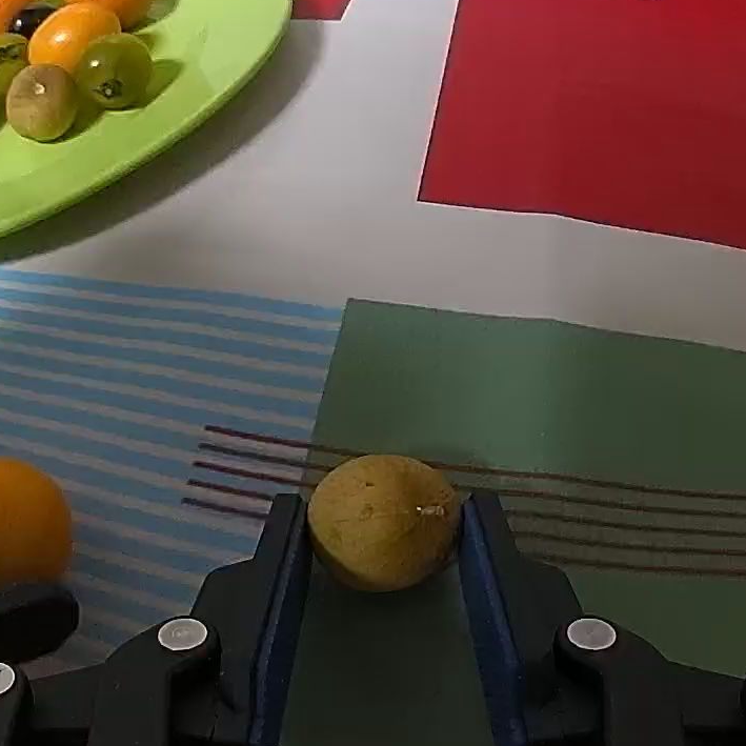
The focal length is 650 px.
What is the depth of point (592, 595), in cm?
12.0
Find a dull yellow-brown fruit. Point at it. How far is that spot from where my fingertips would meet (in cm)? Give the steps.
Where the fingertips would meet: at (390, 515), depth ~ 12.9 cm
Dull yellow-brown fruit: at (384, 523), depth ~ 10.6 cm
Forward = object depth - fingertip depth = 10.6 - 12.9 = -2.3 cm
Right of the fingertips ~ -0.1 cm
Down from the fingertips ~ -0.5 cm
Straight-line distance = sqrt(forward**2 + right**2 + down**2) = sqrt((-2.3)**2 + (-0.1)**2 + (-0.5)**2) = 2.4 cm
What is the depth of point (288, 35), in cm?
23.7
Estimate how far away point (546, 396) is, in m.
0.15
